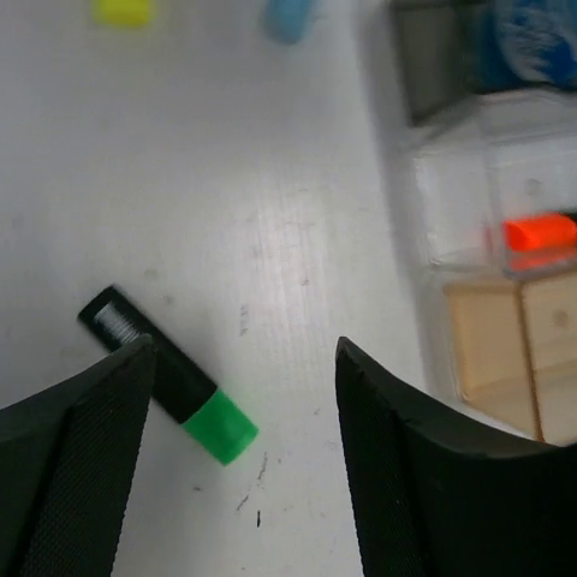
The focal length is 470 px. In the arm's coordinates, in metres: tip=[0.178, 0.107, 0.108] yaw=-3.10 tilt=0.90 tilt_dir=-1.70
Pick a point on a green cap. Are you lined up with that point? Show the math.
Green cap: pixel (221, 428)
Spot straight below the gripper: (210, 325)
Offset right in the image ≈ 0.004 m
Offset up in the image ≈ -0.049 m
Image right, in the arm's axes = (cos(yaw), sin(yaw)) = (cos(-3.10), sin(-3.10)) = (-0.999, -0.042)
Image up, in the arm's axes = (-sin(yaw), cos(yaw)) = (0.042, -0.999)
Move = offset right · image right + offset up · image up = 0.004 · (-0.999, -0.042) + (-0.049) · (0.042, -0.999) = (-0.006, 0.049) m
New position = tip + move = (0.178, 0.107) + (-0.006, 0.049) = (0.172, 0.156) m
Distance to move = √((-0.006)² + 0.049²) = 0.049 m
Lined up (within 0.02 m)? 0.049 ≥ 0.02, so no
